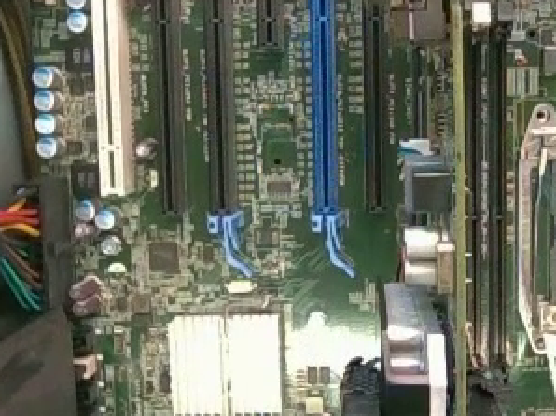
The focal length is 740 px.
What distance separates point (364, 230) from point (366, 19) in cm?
8.4

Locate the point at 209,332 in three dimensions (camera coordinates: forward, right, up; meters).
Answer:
(0.308, -0.026, -0.050)

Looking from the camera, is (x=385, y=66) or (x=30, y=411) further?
(x=385, y=66)

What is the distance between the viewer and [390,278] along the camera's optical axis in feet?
0.984

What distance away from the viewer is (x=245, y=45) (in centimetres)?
29.2

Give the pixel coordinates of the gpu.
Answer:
(415, 366)

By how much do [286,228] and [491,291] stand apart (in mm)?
88

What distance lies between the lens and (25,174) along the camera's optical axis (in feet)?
1.014

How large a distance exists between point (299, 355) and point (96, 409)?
0.087m

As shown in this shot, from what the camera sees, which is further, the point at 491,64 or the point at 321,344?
the point at 321,344

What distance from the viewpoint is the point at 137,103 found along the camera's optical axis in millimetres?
301

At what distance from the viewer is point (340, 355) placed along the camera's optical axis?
307 mm

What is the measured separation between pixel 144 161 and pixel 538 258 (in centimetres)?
16.4

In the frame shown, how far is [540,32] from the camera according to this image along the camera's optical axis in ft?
0.912

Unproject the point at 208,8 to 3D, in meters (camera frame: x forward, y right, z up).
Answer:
(0.291, -0.027, 0.078)

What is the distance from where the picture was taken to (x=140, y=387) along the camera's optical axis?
318 mm

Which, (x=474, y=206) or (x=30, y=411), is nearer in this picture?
(x=30, y=411)

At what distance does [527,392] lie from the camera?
299mm
